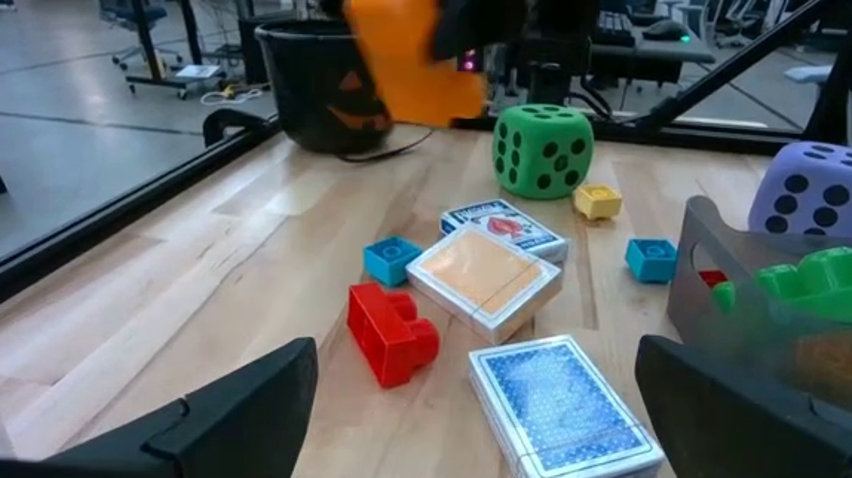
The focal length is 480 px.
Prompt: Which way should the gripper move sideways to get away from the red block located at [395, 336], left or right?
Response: right

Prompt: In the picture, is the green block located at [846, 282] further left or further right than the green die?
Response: right

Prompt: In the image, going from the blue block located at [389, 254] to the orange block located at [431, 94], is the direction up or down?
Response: up

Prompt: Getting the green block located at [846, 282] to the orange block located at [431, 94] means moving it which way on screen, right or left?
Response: left

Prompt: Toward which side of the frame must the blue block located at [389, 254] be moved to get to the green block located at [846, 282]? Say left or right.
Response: right

